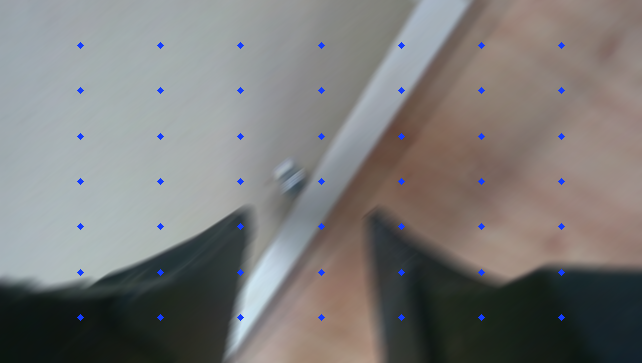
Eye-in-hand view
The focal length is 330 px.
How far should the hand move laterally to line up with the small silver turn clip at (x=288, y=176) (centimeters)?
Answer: 0.8 centimeters to the left
